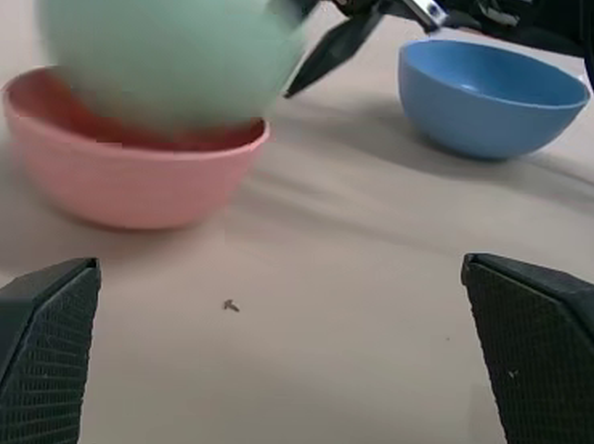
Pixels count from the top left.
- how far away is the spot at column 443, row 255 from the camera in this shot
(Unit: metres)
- Around 0.318m.
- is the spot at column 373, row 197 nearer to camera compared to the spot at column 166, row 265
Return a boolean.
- False
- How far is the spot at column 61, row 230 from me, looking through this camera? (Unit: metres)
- Around 0.276m.
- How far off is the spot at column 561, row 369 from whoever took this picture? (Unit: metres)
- Around 0.077m.
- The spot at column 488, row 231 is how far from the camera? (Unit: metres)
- Around 0.347m.
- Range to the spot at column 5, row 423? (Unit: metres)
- Around 0.060m.
